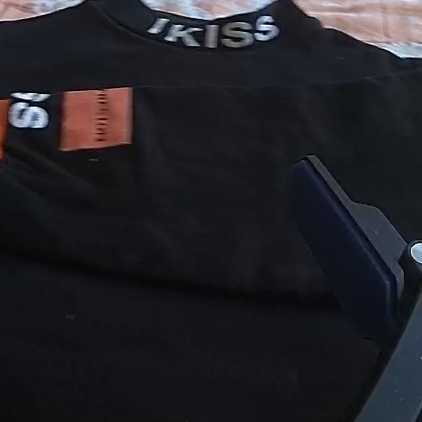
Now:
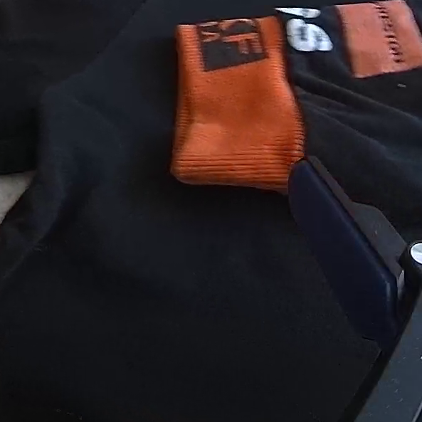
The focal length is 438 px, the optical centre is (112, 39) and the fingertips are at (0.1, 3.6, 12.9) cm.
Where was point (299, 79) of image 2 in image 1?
[10, 148]
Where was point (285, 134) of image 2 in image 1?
out of view
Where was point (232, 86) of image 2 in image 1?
out of view
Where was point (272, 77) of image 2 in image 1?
out of view
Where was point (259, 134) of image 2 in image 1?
out of view
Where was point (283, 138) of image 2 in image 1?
out of view
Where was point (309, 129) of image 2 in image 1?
out of view
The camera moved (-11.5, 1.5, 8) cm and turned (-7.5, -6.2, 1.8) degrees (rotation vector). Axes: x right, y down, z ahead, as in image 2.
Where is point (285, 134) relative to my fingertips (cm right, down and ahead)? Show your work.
Match in image 1: out of view, so can't triangulate
Depth ≈ 15.4 cm
Right of the camera ≈ 6.5 cm
Down from the camera ≈ 3.6 cm
From the fingertips = (right, down, depth) - fingertips = (6.5, 3.6, 15.4) - (0.1, 3.6, 12.9) = (6.4, 0.0, 2.5) cm
Between the fingers? no
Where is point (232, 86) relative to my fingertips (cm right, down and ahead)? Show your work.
Match in image 1: out of view, so can't triangulate
Depth ≈ 18.7 cm
Right of the camera ≈ 5.3 cm
Down from the camera ≈ 2.1 cm
From the fingertips = (right, down, depth) - fingertips = (5.3, 2.1, 18.7) - (0.1, 3.6, 12.9) = (5.2, -1.5, 5.8) cm
Between the fingers? no
